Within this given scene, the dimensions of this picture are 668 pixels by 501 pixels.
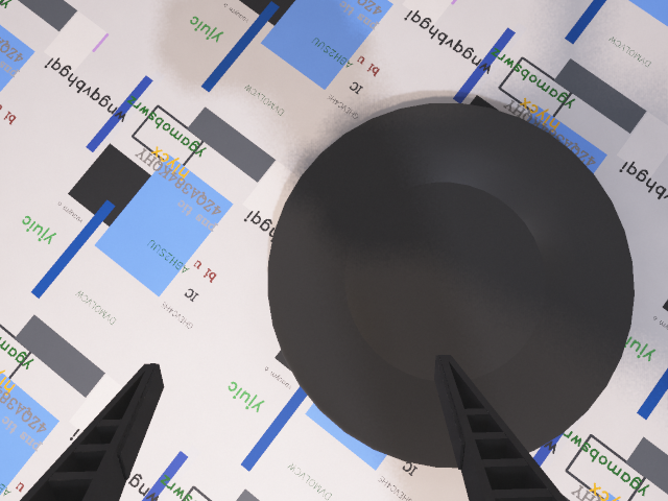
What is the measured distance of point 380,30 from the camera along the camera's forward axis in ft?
1.190

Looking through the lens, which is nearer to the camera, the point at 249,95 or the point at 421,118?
the point at 421,118

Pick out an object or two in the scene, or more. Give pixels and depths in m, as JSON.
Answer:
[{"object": "plate", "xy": [449, 277], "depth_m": 0.338}]

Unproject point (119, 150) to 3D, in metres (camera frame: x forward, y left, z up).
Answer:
(0.356, 0.143, 0.066)

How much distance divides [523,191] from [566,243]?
0.137 ft

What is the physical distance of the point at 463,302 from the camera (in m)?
0.336

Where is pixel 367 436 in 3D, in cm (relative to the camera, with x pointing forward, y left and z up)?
(31.3, -2.0, -10.9)

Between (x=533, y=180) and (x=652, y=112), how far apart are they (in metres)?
0.098

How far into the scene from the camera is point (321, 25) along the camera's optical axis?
36.4cm

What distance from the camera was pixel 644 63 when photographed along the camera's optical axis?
1.170ft

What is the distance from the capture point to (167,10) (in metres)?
0.367

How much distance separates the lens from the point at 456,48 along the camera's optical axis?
36.0 centimetres

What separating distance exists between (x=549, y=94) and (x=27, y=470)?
41.1 cm

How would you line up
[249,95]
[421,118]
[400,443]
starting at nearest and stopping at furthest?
[400,443] < [421,118] < [249,95]

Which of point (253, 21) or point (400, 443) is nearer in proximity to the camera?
point (400, 443)

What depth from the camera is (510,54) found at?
0.359 m

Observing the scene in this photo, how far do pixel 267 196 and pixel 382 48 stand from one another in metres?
0.127

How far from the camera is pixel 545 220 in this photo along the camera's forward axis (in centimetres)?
33.7
